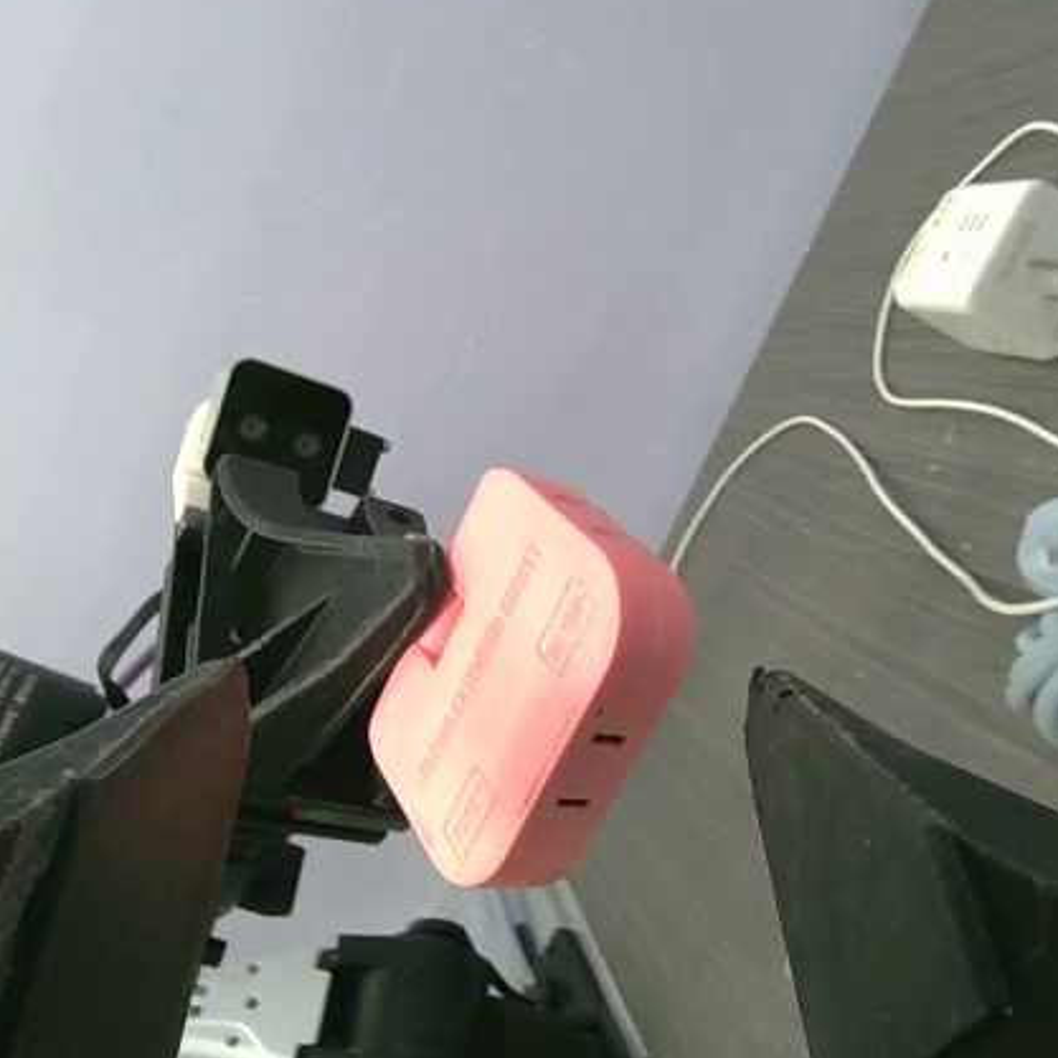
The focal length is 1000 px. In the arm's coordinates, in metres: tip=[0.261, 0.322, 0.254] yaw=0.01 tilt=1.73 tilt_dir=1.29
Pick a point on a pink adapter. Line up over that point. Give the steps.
Pink adapter: pixel (513, 721)
Going straight down, the gripper lands at: (561, 725)
Offset right in the picture ≈ -0.008 m
Offset up in the picture ≈ 0.007 m
Picture right, in the arm's axes = (cos(yaw), sin(yaw)) = (cos(0.01), sin(0.01)) = (1.000, 0.010)
Picture up, in the arm's axes = (-sin(yaw), cos(yaw)) = (-0.010, 1.000)
Move = offset right × picture right + offset up × picture up = -0.008 × (1.000, 0.010) + 0.007 × (-0.010, 1.000) = (-0.008, 0.007) m
New position = tip + move = (0.261, 0.322) + (-0.008, 0.007) = (0.253, 0.329) m
Length of the move = √((-0.008)² + 0.007²) = 0.011 m
Already lined up (within 0.02 m)? 0.011 < 0.02, so yes
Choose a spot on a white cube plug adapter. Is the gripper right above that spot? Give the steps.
White cube plug adapter: pixel (1008, 265)
Going straight down, the gripper lands at: (561, 725)
Offset right in the picture ≈ 0.095 m
Offset up in the picture ≈ 0.276 m
Picture right, in the arm's axes = (cos(yaw), sin(yaw)) = (cos(0.01), sin(0.01)) = (1.000, 0.010)
Picture up, in the arm's axes = (-sin(yaw), cos(yaw)) = (-0.010, 1.000)
Move = offset right × picture right + offset up × picture up = 0.095 × (1.000, 0.010) + 0.276 × (-0.010, 1.000) = (0.092, 0.277) m
New position = tip + move = (0.261, 0.322) + (0.092, 0.277) = (0.353, 0.599) m
Length of the move = √(0.092² + 0.277²) = 0.292 m
Lined up (within 0.02 m)? 0.292 ≥ 0.02, so no
